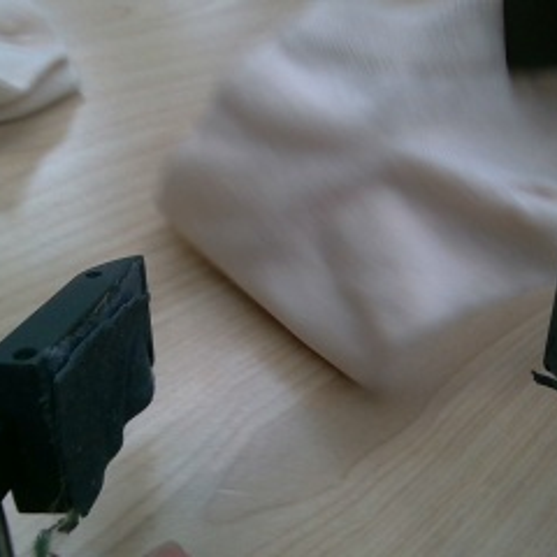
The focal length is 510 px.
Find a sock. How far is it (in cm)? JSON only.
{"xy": [388, 210], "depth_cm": 12.0}
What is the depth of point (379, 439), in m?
0.134
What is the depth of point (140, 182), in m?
0.175
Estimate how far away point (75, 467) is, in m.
0.071
